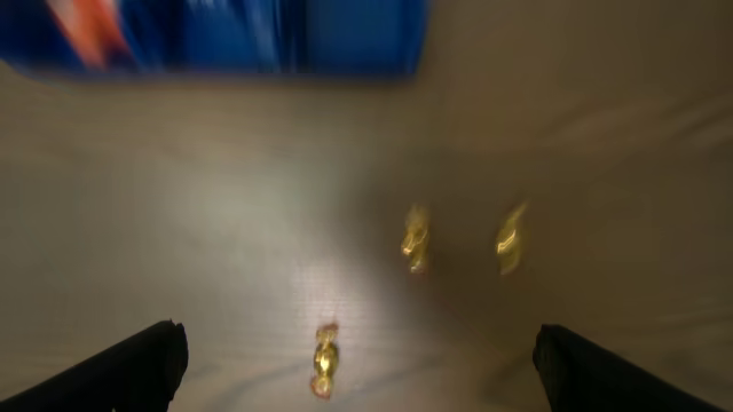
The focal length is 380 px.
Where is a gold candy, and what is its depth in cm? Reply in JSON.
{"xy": [418, 218], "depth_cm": 31.4}
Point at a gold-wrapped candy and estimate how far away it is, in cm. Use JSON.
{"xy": [510, 238], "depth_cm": 31.8}
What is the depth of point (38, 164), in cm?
29.8
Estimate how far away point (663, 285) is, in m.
0.326
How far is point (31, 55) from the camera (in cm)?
26.7
